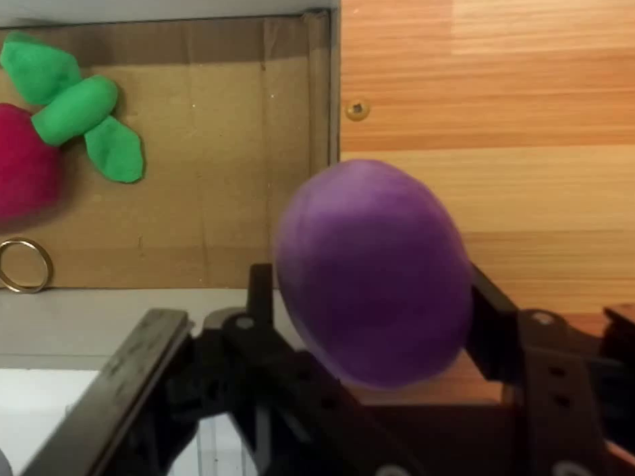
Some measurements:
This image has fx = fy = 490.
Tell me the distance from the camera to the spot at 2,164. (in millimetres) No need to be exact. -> 244 mm
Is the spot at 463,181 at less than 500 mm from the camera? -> yes
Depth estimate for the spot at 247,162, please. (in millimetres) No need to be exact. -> 271 mm
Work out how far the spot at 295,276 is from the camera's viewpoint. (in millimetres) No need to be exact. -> 144 mm
